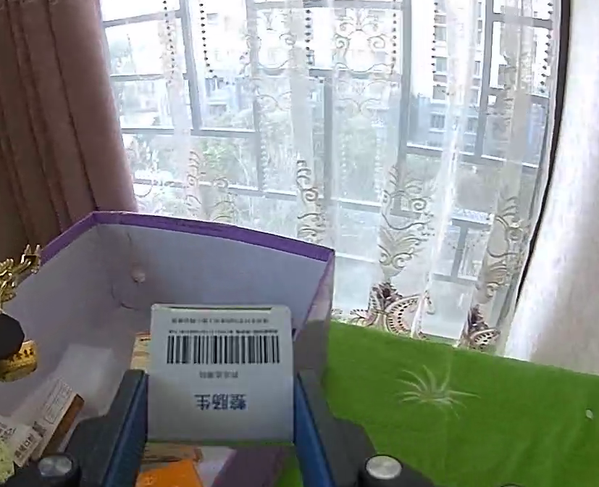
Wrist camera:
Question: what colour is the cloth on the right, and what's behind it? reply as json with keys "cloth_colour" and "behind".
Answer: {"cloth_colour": "green", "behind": "a window with sheer curtains"}

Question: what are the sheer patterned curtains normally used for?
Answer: they cover a window to soften the light and give some privacy.

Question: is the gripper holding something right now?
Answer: yes, a small white box

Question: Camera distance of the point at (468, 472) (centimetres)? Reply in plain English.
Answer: Maybe 28.8 centimetres.

